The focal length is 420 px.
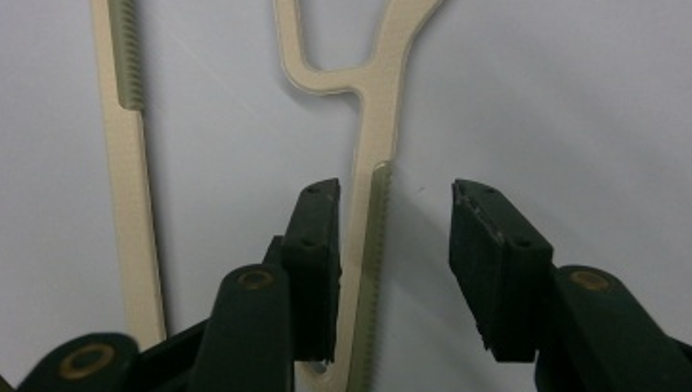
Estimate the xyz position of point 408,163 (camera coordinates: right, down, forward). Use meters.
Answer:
(0.019, -0.010, 0.127)

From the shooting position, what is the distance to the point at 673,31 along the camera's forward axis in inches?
4.67

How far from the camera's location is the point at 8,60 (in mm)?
136

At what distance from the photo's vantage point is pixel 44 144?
0.446 ft

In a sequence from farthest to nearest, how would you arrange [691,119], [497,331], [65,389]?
[691,119] > [497,331] > [65,389]

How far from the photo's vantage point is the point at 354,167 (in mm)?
128

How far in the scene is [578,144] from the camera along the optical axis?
0.122 meters

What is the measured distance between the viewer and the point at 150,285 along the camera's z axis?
5.28 inches

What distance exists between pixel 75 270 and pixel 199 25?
8.8cm

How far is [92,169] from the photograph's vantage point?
0.135 metres

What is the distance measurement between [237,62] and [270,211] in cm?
4.8

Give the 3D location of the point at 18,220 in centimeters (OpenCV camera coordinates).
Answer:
(-10.6, 0.8, 13.8)

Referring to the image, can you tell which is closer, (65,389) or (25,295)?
(65,389)

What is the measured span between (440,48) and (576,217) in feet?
0.215

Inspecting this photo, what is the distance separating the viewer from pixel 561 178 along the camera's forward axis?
123 mm

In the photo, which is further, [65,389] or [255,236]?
[255,236]

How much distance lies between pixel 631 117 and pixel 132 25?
0.157 meters
